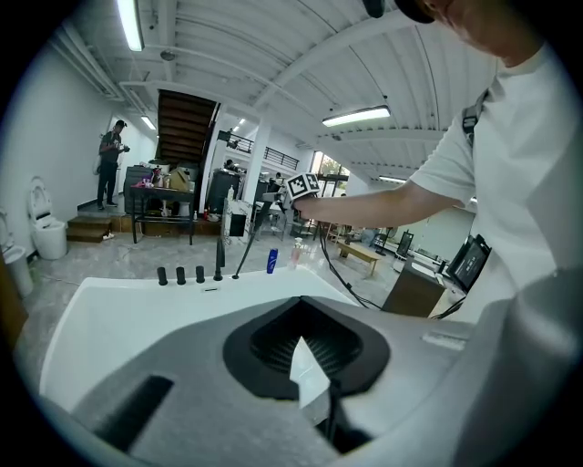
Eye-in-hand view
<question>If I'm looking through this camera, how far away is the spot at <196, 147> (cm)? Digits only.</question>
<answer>302.3</answer>
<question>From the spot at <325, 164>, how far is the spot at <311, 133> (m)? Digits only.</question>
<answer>2.456</answer>
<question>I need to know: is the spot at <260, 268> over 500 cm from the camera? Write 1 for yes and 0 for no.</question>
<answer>0</answer>
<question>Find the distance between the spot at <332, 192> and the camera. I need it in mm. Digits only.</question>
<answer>5642</answer>
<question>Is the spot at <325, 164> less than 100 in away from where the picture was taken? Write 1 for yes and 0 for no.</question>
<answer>0</answer>
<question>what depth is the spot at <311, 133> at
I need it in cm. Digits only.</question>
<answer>324.0</answer>
